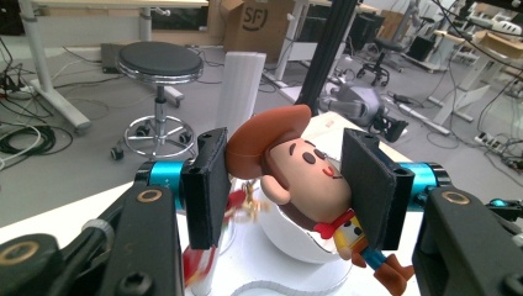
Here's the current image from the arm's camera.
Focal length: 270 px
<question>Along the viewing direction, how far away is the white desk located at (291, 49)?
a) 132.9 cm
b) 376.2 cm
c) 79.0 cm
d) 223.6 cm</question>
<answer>d)</answer>
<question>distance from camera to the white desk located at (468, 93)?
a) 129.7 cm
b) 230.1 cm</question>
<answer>b)</answer>
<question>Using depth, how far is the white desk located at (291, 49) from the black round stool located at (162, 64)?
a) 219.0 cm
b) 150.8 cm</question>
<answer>b)</answer>
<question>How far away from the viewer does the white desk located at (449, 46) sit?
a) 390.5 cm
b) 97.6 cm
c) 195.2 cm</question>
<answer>a)</answer>
